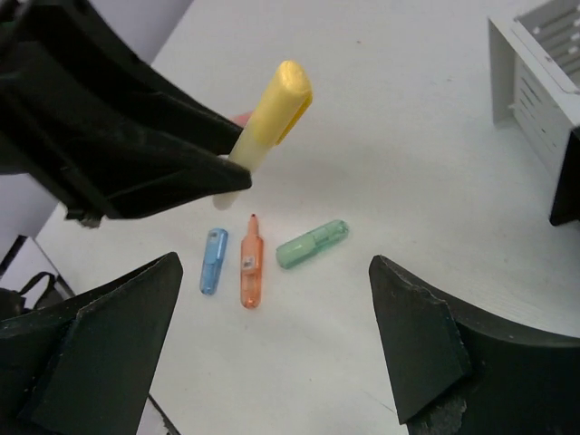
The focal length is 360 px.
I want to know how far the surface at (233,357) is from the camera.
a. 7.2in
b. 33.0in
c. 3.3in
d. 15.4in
d

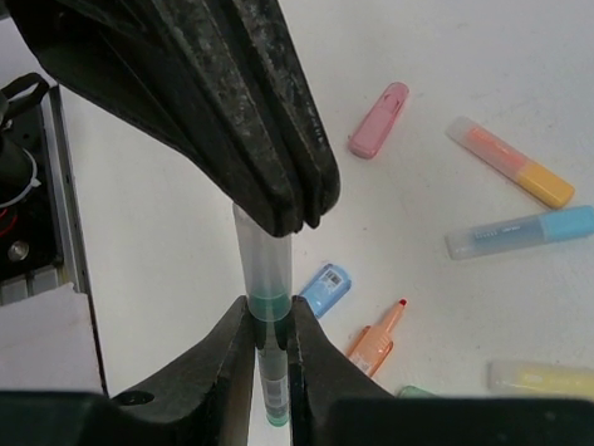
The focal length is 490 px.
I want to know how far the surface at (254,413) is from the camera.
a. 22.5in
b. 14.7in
b

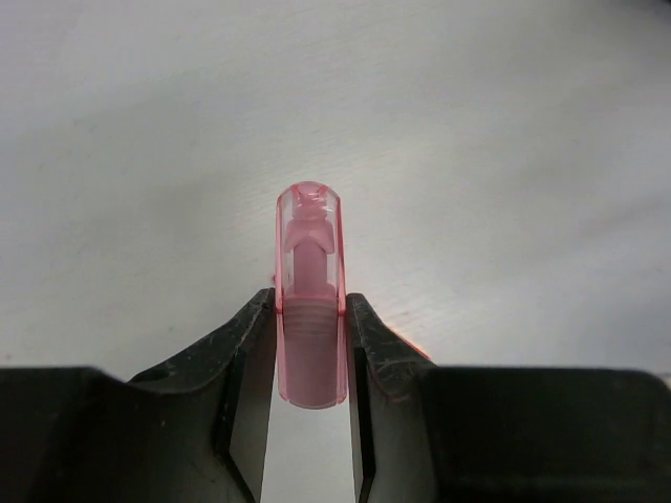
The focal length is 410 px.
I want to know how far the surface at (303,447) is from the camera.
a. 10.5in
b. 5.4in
a

